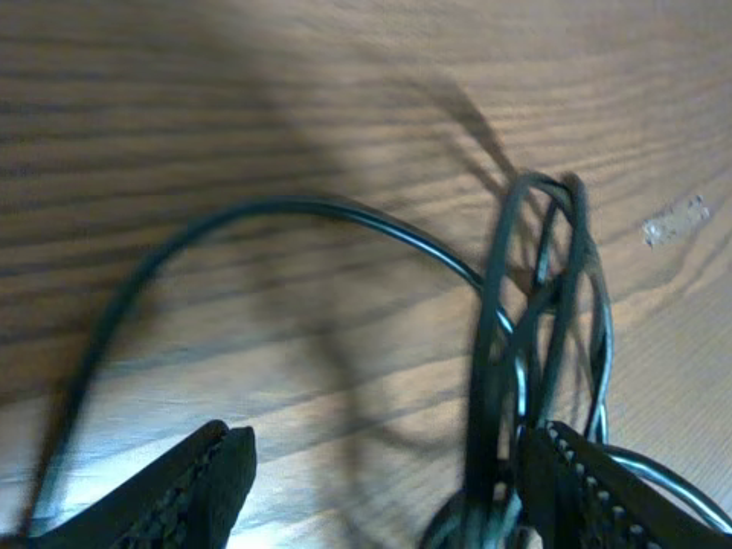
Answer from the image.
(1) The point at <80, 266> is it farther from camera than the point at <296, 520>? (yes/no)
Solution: no
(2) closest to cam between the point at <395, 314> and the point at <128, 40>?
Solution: the point at <128, 40>
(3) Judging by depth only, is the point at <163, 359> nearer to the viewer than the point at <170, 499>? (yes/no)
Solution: no
